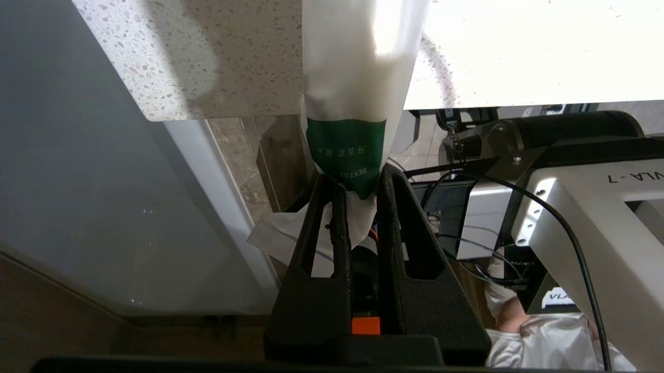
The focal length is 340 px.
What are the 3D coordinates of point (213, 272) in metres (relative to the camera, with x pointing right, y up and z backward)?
(-0.379, -0.258, -1.059)

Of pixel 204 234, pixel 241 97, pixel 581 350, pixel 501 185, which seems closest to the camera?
pixel 241 97

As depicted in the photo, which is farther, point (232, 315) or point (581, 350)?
point (232, 315)

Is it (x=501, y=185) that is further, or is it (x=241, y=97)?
(x=501, y=185)

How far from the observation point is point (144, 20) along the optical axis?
0.718 ft

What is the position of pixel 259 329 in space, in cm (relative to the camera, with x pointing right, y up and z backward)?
(-30.3, -56.2, -136.2)

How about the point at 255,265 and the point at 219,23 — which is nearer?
the point at 219,23

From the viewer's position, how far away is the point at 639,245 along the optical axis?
1.050 feet

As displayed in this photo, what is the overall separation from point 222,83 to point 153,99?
6.1 centimetres

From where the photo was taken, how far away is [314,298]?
0.261ft

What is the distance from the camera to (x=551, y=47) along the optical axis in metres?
0.235

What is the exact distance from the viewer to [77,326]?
1158 millimetres

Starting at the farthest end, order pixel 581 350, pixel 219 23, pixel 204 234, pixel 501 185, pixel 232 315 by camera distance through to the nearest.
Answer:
pixel 232 315
pixel 581 350
pixel 204 234
pixel 501 185
pixel 219 23

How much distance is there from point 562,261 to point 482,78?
0.904 ft

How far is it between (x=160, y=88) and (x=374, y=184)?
0.219 metres

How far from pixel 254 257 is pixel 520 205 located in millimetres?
743

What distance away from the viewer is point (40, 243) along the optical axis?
3.075ft

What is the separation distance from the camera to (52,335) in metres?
1.082

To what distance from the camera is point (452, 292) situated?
3.24 inches

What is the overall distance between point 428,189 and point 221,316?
1225mm

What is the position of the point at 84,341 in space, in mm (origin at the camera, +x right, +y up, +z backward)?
(-882, -534, -1182)

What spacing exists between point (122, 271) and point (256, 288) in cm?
42.5

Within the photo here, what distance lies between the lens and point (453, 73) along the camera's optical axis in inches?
9.91
